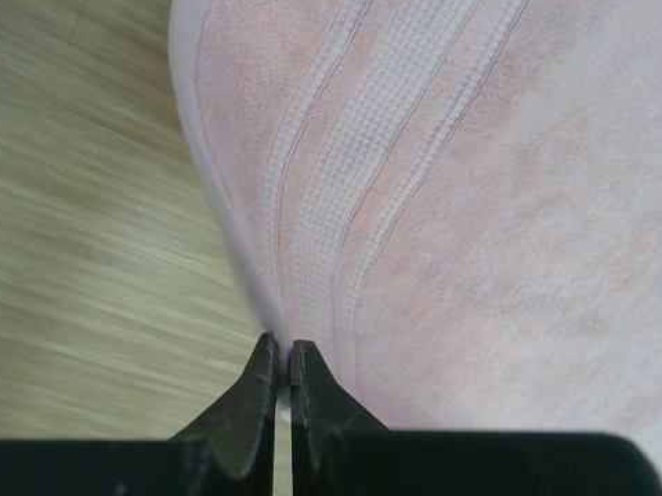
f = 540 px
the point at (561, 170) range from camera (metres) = 0.28
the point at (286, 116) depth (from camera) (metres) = 0.24
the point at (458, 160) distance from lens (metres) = 0.27
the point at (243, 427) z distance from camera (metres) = 0.08
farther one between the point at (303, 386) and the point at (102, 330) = point at (102, 330)
